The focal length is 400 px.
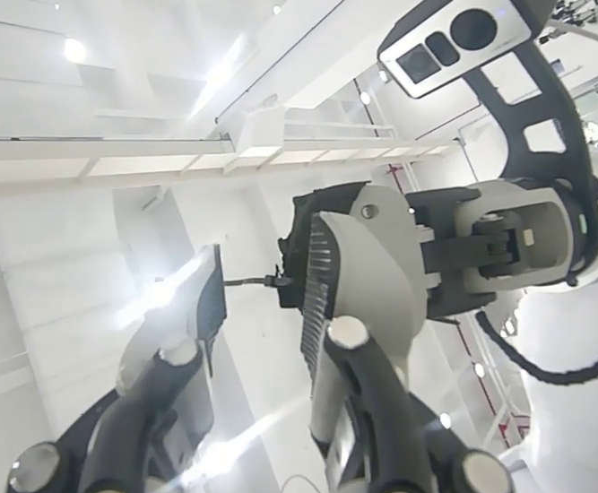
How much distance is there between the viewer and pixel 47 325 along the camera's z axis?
446.2 centimetres

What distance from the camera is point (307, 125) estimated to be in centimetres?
675.1

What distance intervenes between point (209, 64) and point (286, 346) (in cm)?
432.3

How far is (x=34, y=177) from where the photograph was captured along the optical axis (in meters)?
4.33

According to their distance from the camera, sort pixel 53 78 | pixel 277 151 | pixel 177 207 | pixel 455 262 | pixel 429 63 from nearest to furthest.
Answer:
pixel 455 262 < pixel 429 63 < pixel 53 78 < pixel 177 207 < pixel 277 151

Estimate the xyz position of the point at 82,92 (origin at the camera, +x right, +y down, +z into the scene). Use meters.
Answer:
(-2.509, -1.774, 4.333)

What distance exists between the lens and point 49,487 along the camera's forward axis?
0.212ft

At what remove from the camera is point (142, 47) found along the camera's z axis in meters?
5.24

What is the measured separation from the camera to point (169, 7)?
18.237 ft

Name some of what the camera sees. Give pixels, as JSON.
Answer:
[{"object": "zip tie", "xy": [246, 282]}]

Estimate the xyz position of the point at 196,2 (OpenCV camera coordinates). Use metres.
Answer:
(-1.564, -3.664, 5.789)

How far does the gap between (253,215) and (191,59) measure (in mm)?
2555

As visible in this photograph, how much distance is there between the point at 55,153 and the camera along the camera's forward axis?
406.0 centimetres

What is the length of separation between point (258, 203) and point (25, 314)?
375.6 cm

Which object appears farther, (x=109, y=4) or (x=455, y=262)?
(x=109, y=4)

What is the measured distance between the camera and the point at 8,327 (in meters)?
4.08

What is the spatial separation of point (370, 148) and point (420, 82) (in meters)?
7.20
